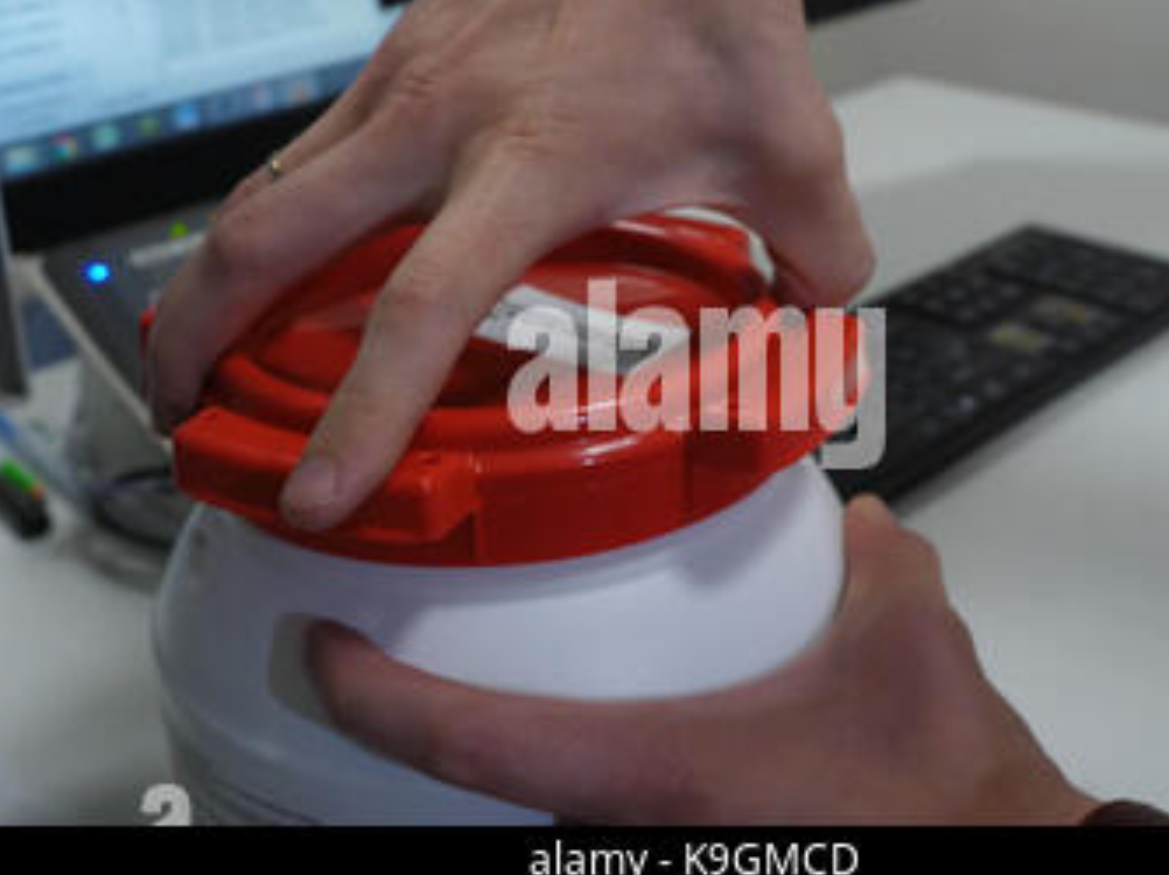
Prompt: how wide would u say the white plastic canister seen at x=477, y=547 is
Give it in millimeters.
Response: It's about 185 mm across.

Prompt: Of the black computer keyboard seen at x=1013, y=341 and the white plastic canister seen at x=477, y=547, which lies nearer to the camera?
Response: That would be the white plastic canister.

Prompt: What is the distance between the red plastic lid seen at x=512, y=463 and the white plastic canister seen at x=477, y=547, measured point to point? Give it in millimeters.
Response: Straight line: 22 mm.

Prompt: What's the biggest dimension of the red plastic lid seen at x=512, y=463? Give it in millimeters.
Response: Looks like 167 mm.

